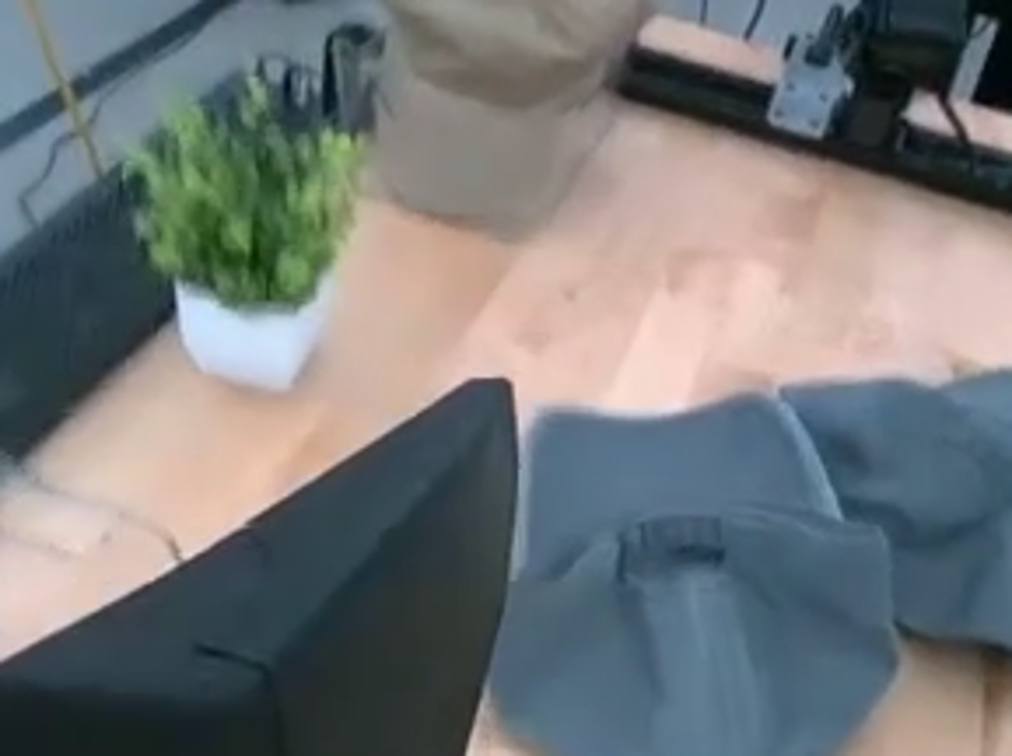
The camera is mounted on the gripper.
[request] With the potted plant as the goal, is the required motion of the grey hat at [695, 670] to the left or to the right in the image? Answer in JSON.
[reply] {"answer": "left"}
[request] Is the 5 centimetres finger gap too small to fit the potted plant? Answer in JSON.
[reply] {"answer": true}
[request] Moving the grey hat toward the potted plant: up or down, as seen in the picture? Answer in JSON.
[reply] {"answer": "up"}
